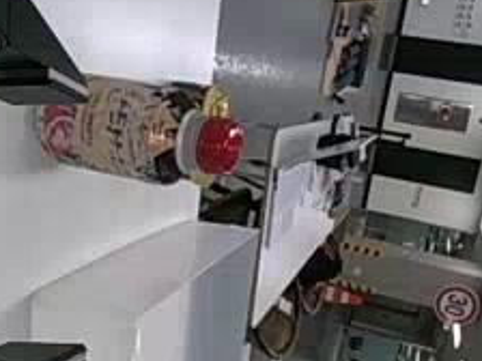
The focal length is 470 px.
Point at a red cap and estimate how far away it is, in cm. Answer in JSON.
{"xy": [222, 142], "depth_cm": 28.6}
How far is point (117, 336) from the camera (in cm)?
32.2
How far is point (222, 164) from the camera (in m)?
0.29
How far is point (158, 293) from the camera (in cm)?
35.4
